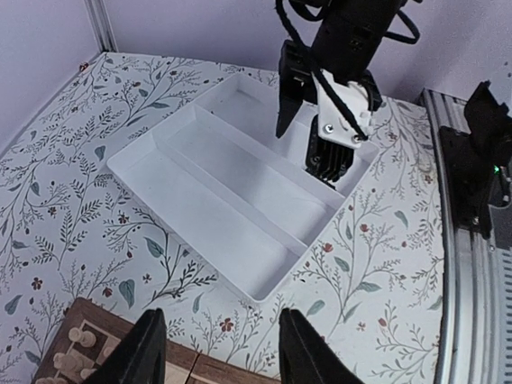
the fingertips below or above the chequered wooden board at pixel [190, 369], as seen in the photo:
above
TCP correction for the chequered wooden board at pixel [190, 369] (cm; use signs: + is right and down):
[-2.8, 18.0]
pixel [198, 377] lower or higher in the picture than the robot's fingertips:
lower
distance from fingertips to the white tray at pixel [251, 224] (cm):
26.1
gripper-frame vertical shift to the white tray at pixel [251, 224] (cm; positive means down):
12.4
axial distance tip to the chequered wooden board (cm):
7.3
